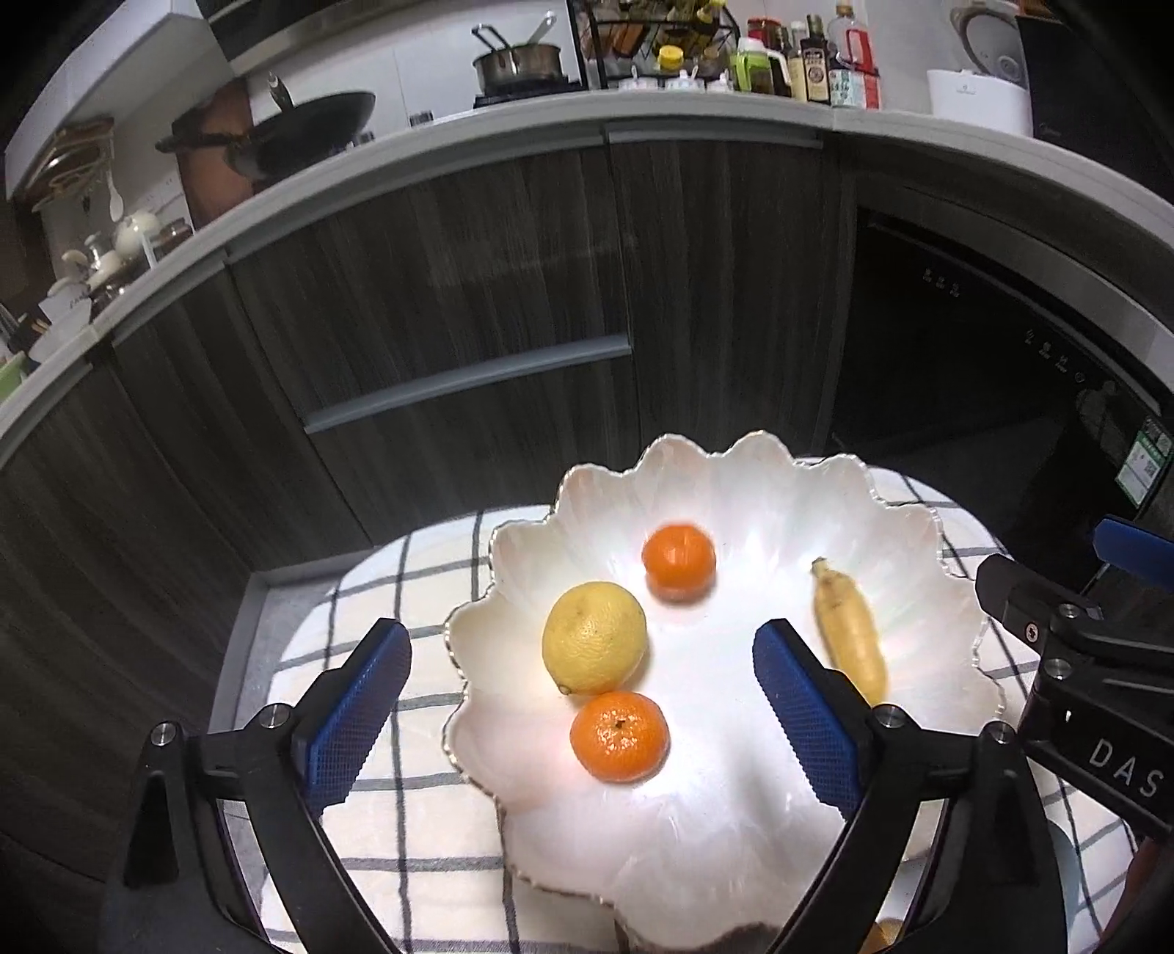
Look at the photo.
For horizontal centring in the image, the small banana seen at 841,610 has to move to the left.
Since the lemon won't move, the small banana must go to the left in the image to meet it.
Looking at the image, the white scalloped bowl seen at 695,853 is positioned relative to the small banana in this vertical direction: down.
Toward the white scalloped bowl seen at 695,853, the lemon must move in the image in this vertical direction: down.
